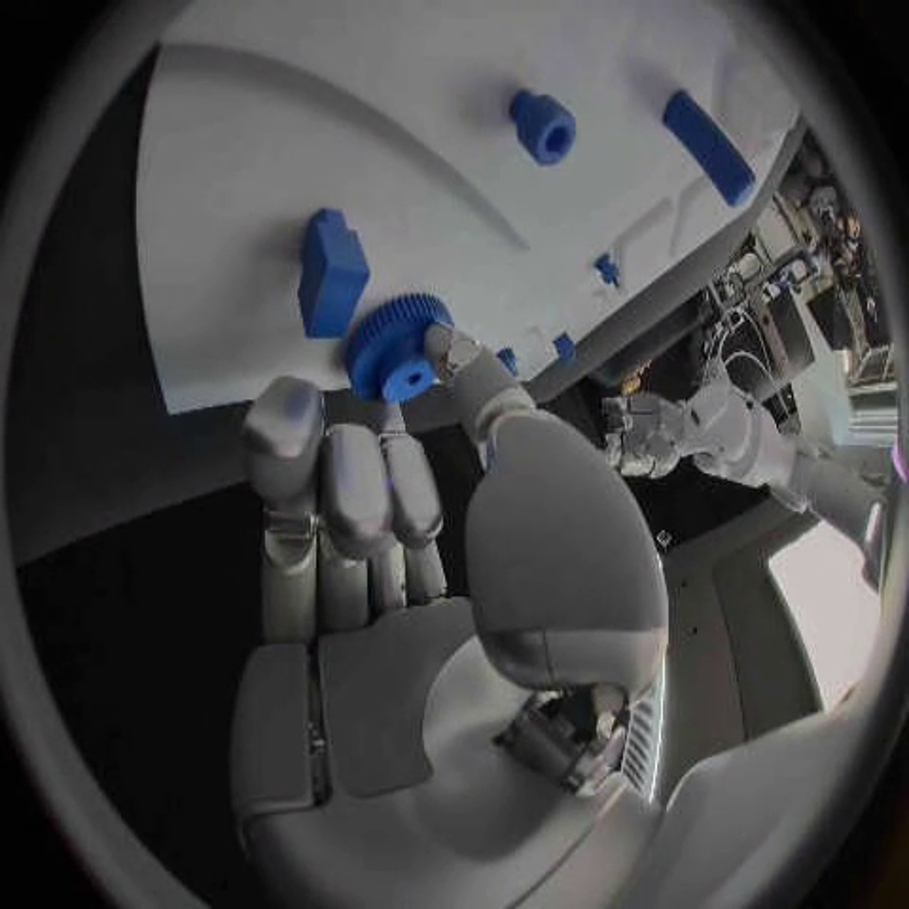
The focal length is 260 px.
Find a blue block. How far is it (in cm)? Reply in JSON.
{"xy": [336, 273], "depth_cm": 5.5}
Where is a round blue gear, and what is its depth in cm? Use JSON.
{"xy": [387, 360], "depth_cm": 12.2}
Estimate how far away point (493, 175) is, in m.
0.068
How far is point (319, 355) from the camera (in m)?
0.111
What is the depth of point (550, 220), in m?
0.098
